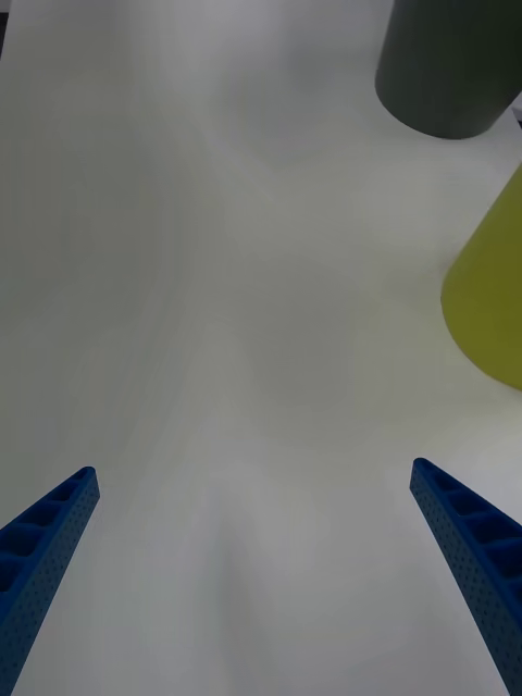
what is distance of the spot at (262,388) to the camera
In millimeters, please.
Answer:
356
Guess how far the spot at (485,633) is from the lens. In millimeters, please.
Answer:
115
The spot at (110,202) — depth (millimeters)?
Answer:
412
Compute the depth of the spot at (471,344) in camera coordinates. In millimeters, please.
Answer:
392
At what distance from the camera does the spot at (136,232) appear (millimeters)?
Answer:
403
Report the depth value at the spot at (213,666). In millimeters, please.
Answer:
272
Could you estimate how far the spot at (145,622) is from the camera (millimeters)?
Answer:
274
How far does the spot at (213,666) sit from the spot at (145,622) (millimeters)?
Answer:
52
